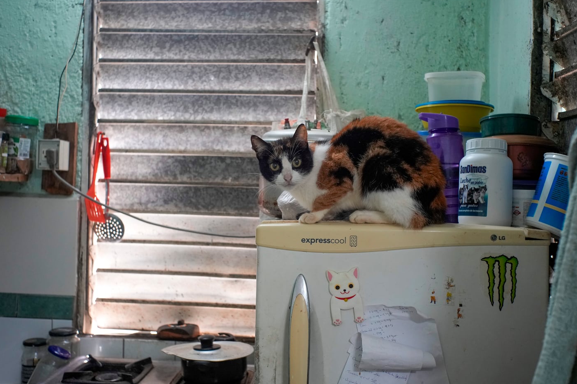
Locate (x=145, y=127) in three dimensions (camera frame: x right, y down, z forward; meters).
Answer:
(-0.60, -0.27, 1.85)

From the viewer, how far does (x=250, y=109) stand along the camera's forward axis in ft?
5.94

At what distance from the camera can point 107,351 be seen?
177 cm

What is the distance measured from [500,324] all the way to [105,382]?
4.08 ft

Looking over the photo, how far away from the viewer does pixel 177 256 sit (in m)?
1.82

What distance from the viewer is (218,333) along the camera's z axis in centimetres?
180

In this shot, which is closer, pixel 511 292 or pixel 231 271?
pixel 511 292

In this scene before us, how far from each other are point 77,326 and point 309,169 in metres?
1.26

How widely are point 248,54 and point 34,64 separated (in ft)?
2.95

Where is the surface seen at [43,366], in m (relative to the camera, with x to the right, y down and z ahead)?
(-0.91, 0.65, 1.63)

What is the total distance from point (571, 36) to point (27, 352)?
214 cm

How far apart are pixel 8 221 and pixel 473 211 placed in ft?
5.78

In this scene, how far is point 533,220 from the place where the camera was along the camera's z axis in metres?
1.03

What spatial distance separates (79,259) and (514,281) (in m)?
1.59

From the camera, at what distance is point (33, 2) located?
182cm

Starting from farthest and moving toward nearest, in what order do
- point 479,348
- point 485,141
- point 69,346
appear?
point 69,346 → point 485,141 → point 479,348

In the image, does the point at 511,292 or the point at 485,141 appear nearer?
the point at 511,292

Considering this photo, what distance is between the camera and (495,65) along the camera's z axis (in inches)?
64.1

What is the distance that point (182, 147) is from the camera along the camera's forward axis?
1.84 meters

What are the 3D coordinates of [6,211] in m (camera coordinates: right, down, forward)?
(-1.16, 0.08, 1.80)

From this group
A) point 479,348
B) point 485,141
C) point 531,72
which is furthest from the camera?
point 531,72

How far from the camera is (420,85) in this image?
1.72m
